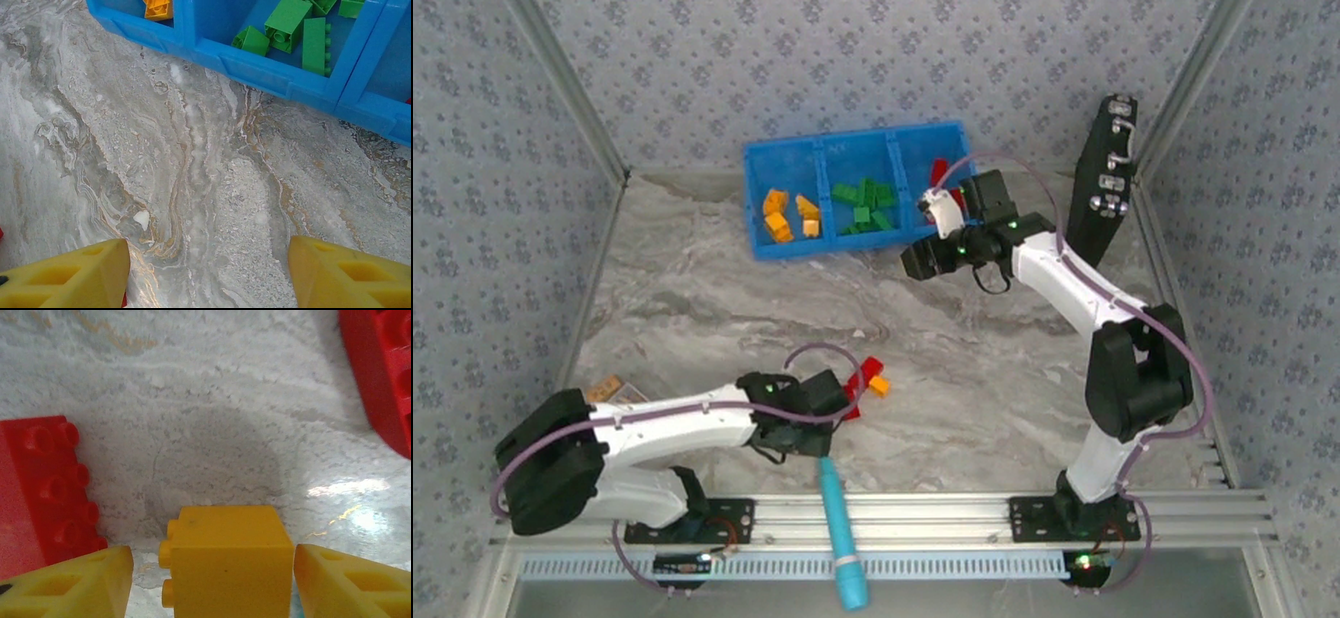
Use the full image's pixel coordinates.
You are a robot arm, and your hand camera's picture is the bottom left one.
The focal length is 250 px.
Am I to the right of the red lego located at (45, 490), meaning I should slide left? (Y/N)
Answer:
Y
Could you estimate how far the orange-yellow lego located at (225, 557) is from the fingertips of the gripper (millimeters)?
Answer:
18 millimeters
